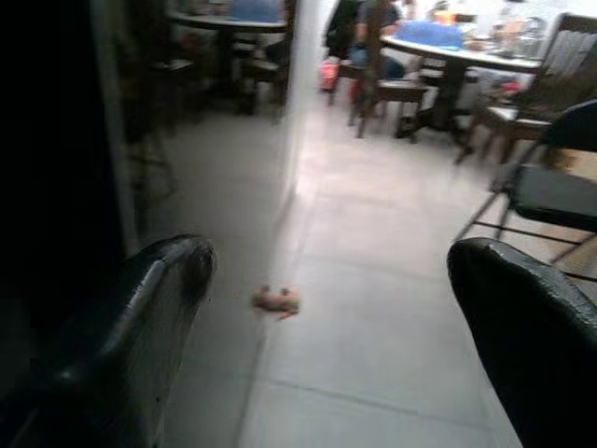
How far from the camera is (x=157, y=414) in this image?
0.07 m

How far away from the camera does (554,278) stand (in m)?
0.07

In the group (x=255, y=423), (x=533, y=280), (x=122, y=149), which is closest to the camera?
(x=533, y=280)

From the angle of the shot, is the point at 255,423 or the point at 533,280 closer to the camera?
the point at 533,280

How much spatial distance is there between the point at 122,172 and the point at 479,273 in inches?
5.38

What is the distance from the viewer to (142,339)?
6.4 centimetres

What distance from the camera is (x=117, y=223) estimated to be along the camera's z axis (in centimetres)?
16.2

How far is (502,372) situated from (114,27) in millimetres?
158

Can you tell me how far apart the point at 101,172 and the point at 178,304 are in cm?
9.2

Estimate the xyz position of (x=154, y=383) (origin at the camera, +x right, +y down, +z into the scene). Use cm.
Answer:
(-2.6, 3.0, 6.9)

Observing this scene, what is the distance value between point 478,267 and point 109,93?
136 mm

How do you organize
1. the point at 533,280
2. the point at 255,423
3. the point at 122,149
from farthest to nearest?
the point at 255,423
the point at 122,149
the point at 533,280

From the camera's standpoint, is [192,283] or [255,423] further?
[255,423]

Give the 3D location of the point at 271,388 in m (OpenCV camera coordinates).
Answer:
(-0.063, 0.431, 0.962)

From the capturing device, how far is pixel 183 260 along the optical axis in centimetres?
8.5

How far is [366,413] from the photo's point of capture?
0.93 metres

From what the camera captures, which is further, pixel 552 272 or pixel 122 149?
pixel 122 149

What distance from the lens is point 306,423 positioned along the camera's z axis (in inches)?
34.99

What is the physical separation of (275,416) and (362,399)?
226mm

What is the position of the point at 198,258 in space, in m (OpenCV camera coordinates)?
(-0.025, 0.010, 0.094)

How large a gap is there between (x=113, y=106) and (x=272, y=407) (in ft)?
3.02

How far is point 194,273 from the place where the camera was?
9.2 cm

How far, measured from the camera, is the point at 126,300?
6.5cm
